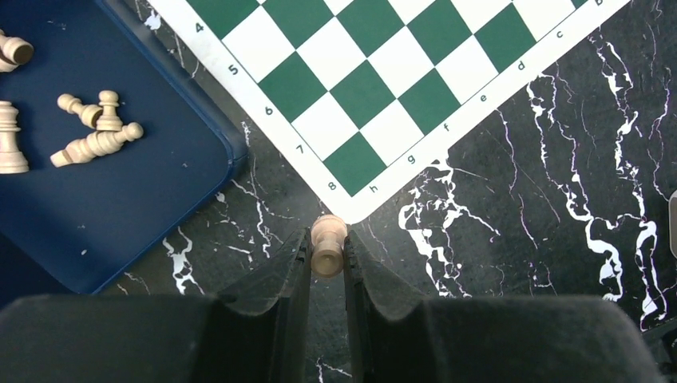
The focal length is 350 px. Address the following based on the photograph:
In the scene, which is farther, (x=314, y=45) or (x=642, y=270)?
(x=642, y=270)

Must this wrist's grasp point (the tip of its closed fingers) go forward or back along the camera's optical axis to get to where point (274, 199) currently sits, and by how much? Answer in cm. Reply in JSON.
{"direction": "forward", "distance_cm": 12.0}

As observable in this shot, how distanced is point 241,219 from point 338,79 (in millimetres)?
130

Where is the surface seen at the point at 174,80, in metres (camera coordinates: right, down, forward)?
(-0.091, -0.066, 0.197)

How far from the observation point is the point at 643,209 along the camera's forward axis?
0.989ft

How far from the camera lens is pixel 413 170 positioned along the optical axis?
0.27 meters

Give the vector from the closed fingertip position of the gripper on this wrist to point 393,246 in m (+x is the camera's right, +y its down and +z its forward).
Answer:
(0.053, 0.026, 0.138)

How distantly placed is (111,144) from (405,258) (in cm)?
23.7

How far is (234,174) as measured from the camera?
0.23 metres

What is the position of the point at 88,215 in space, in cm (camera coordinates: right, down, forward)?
(-18.4, 1.5, 25.7)

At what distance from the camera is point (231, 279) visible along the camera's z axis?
11.06 inches

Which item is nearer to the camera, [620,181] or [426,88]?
[426,88]

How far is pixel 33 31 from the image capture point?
229mm

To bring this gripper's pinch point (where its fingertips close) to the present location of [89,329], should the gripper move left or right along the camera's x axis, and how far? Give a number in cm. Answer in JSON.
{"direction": "left", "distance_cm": 2.0}

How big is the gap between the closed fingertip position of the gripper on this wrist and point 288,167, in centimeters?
12.7

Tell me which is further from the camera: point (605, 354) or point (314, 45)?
point (314, 45)

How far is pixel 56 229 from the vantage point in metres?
0.26

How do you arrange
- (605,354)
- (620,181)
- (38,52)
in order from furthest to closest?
1. (620,181)
2. (38,52)
3. (605,354)

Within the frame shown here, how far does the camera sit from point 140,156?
0.25m

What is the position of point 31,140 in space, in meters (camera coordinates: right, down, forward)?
(-0.215, -0.039, 0.243)

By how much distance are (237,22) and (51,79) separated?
0.14 metres

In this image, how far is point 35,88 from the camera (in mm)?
236

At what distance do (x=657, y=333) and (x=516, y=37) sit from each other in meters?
0.32

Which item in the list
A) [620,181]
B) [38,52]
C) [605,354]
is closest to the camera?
[605,354]

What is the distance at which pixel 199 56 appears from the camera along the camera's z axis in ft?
0.79

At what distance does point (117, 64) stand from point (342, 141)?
16.7 cm
